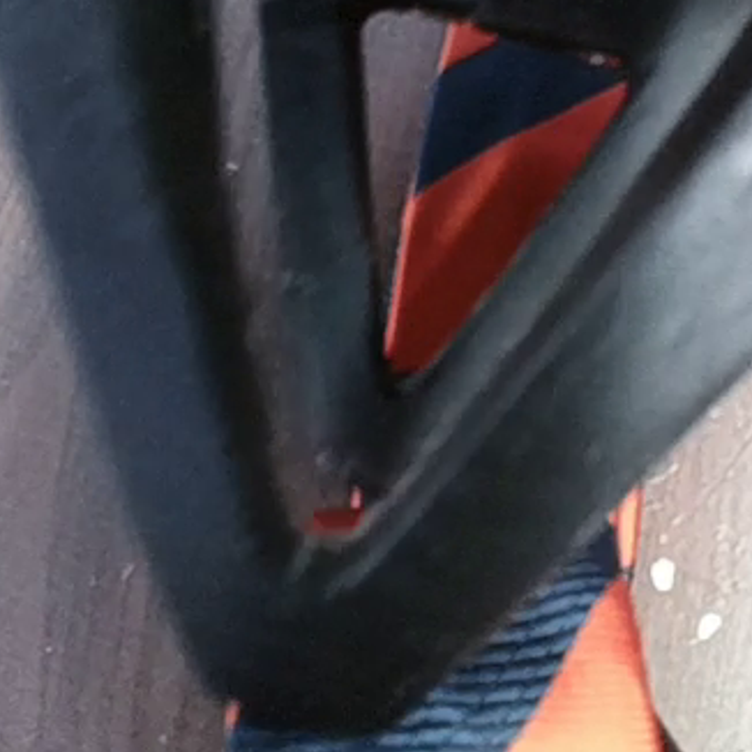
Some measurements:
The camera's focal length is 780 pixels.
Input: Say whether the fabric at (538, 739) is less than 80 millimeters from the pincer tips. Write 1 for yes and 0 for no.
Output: 1
